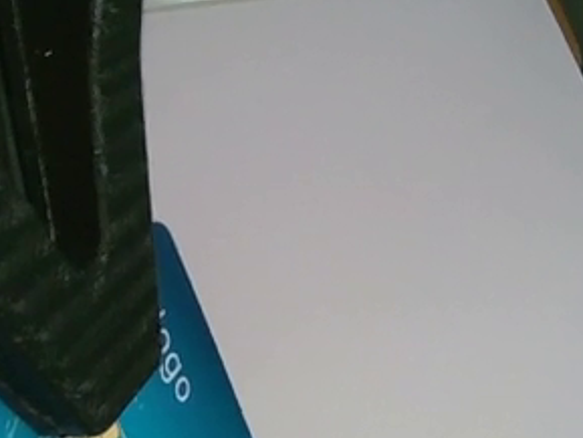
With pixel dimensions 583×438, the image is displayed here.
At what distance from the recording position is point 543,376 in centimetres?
59.9

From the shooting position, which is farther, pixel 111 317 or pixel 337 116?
pixel 337 116

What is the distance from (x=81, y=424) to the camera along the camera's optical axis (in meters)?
0.073

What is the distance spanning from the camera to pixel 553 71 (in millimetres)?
726

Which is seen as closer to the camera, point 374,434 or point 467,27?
point 374,434

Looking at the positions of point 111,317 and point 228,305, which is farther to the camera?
point 228,305

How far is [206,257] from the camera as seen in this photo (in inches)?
23.58

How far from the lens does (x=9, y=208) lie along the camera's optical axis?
65mm

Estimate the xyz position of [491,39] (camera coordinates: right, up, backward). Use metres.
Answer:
(0.178, 0.160, -0.731)

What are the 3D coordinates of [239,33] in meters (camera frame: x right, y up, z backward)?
(-0.046, 0.158, -0.692)

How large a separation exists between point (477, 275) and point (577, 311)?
0.277 feet

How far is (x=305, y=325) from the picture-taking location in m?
0.587

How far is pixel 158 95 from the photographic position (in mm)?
653

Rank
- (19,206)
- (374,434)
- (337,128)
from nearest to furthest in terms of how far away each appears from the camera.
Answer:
(19,206) → (374,434) → (337,128)

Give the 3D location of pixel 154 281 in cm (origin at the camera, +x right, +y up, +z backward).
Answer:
(-1.5, -0.7, -8.4)

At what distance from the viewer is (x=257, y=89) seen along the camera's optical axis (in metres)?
0.670

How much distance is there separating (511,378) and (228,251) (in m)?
0.233

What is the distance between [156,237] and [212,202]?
52.9 centimetres

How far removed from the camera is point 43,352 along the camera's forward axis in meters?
0.068

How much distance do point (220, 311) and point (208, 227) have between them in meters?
0.069

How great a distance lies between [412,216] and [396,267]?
47mm

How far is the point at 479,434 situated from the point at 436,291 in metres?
0.112

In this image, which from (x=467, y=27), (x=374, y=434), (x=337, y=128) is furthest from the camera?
(x=467, y=27)
